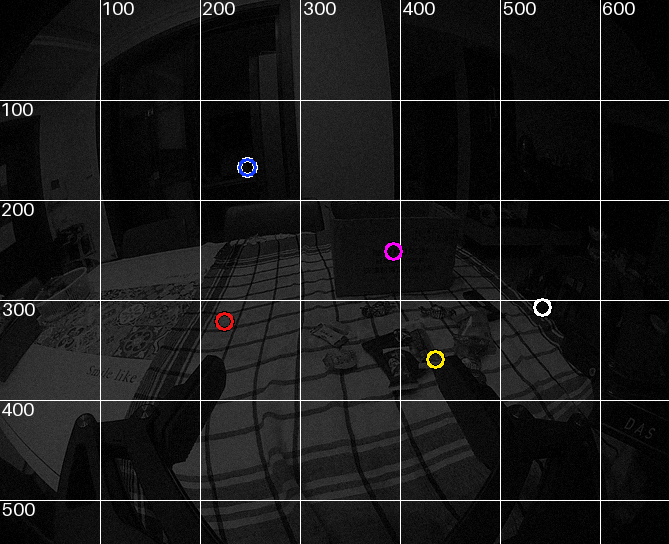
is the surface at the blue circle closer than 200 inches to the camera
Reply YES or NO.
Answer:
YES
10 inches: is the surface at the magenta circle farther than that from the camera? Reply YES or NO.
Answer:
YES
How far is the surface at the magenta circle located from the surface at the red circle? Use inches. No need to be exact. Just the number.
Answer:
13
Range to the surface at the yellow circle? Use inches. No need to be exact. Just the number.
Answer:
12
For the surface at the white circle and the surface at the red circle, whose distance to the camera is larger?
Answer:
surface at the white circle
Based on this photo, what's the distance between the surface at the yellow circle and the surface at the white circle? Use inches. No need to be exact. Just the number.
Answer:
20
